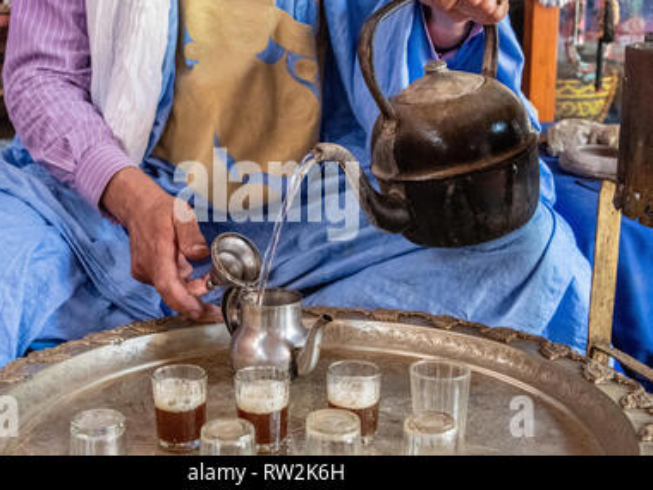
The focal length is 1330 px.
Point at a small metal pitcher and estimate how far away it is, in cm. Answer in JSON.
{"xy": [265, 318], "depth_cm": 144.3}
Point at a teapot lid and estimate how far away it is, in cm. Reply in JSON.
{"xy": [439, 85], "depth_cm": 135.8}
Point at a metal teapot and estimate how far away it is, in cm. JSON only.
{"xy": [445, 152], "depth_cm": 132.7}
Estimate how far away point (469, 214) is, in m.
1.35
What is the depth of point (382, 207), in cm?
137.2
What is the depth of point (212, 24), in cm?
184.2
